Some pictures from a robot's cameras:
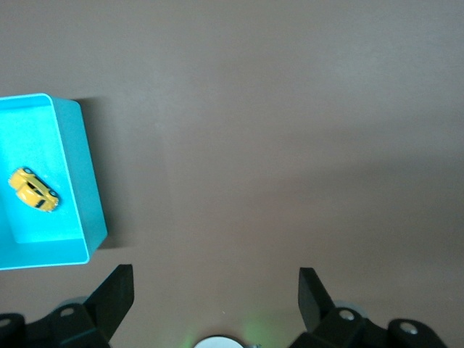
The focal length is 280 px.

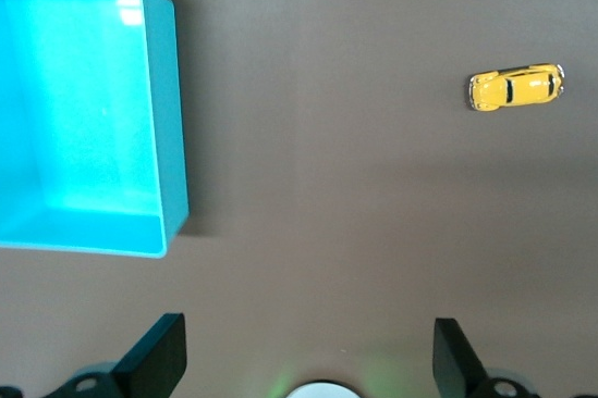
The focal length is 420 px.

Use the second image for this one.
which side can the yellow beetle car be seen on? right
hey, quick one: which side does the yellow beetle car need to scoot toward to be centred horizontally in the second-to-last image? right
